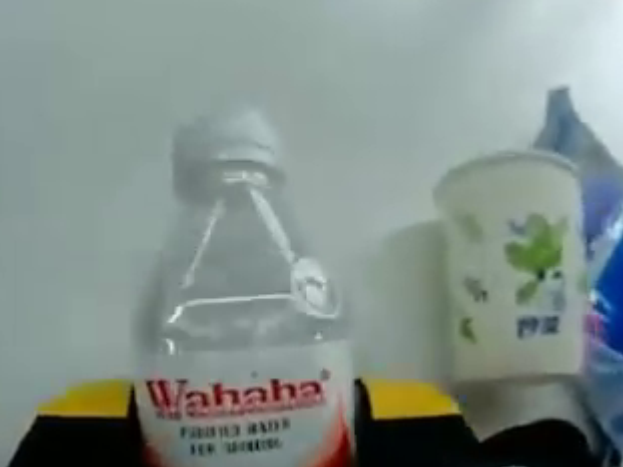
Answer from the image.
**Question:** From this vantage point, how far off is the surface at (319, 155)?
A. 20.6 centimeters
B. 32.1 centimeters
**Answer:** A

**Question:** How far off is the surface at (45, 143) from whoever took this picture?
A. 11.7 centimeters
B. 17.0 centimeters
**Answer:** B

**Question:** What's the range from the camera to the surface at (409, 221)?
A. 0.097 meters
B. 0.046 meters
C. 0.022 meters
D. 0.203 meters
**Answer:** D

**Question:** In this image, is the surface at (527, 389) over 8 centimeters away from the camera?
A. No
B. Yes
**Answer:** B

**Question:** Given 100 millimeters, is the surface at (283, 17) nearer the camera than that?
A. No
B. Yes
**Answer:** A

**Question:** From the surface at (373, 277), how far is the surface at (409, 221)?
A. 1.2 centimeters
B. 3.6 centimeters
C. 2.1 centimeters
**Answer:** B

